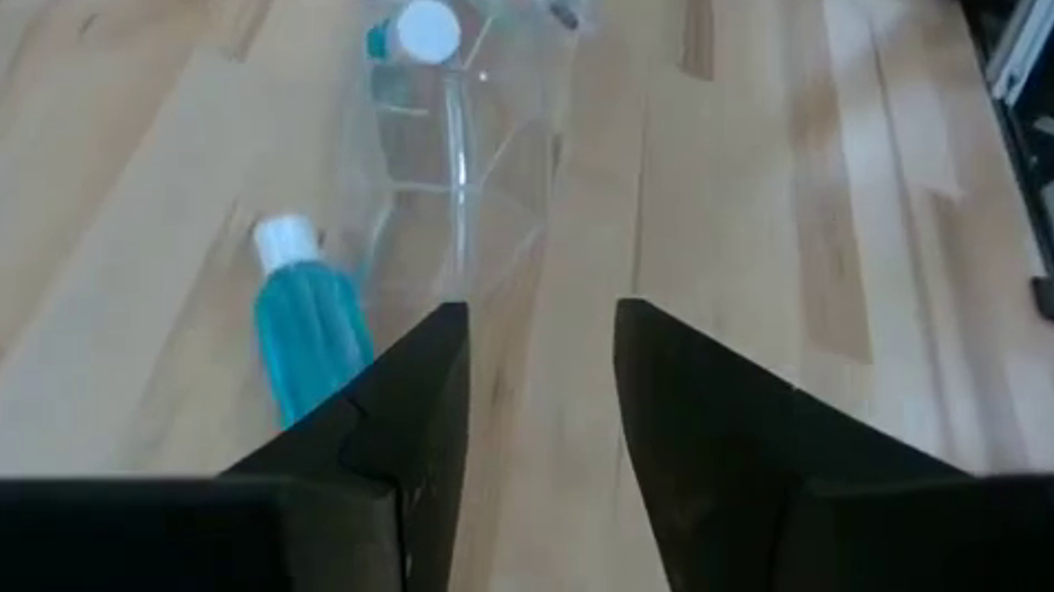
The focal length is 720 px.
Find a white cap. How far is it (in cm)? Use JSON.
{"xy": [286, 237], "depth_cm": 27.2}
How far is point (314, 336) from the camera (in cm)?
24.5
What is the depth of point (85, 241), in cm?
25.9
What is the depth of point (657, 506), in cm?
8.9
